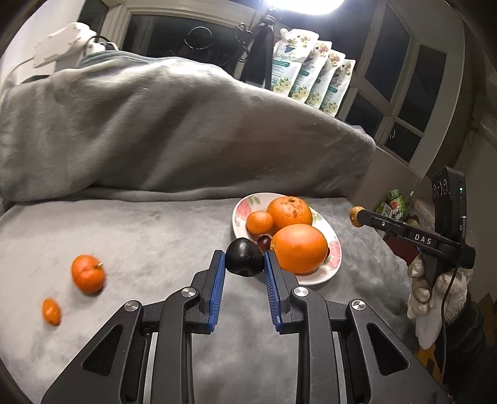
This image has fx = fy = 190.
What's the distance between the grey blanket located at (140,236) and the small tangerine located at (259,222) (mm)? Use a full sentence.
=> The real-world distance between the grey blanket located at (140,236) and the small tangerine located at (259,222) is approximately 162 millimeters.
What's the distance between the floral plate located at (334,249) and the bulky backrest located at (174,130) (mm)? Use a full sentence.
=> The real-world distance between the floral plate located at (334,249) and the bulky backrest located at (174,130) is approximately 303 millimeters.
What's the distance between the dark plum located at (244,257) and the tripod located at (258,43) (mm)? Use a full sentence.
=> The real-world distance between the dark plum located at (244,257) and the tripod located at (258,43) is approximately 399 millimeters.
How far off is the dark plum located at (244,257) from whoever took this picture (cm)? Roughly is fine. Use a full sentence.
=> In this image, the depth of the dark plum located at (244,257) is roughly 11 centimeters.
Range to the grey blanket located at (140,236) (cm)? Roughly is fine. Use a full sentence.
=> The estimated depth of the grey blanket located at (140,236) from the camera is 22 centimeters.
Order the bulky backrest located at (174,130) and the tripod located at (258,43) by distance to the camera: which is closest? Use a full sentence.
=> Comparing how far the bulky backrest located at (174,130) and the tripod located at (258,43) are from the camera, the nearer is the bulky backrest.
